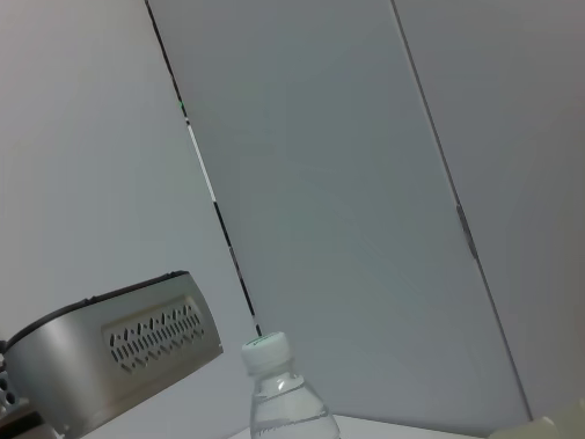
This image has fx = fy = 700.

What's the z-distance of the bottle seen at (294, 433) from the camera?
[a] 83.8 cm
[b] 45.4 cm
b

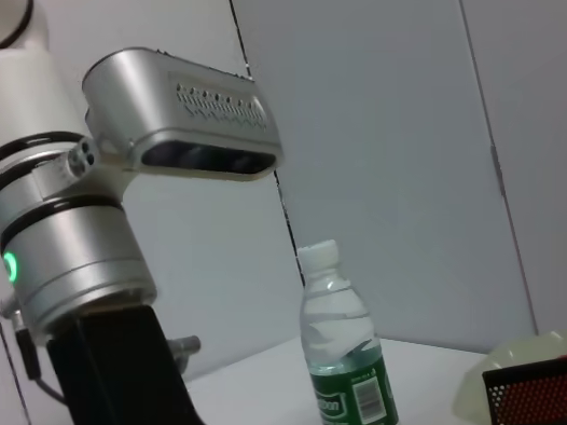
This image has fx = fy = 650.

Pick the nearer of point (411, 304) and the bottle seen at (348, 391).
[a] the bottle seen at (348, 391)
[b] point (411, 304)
a

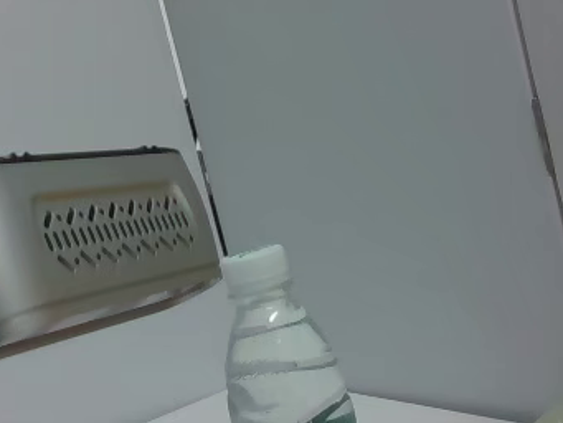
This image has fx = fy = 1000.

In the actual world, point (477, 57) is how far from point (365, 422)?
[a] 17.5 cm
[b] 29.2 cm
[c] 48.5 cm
b

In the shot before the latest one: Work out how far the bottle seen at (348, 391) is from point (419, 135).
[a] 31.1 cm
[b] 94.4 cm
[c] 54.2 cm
a

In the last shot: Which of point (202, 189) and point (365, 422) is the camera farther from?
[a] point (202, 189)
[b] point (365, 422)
a

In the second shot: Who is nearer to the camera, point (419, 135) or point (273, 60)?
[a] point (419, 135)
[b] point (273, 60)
a

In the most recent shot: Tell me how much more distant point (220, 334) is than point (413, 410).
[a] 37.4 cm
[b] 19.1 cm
b

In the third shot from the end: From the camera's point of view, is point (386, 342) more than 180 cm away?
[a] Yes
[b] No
b

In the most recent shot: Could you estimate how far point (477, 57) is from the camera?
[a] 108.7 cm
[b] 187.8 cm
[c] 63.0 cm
c

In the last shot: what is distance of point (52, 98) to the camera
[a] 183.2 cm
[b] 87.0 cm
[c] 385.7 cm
b

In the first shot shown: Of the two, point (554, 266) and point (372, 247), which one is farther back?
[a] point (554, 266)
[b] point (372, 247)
b

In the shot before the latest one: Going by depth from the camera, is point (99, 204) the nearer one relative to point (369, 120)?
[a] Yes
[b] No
a

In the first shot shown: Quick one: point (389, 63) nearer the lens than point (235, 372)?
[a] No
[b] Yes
b

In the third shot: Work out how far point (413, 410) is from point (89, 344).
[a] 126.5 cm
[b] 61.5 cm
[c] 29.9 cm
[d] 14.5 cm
c

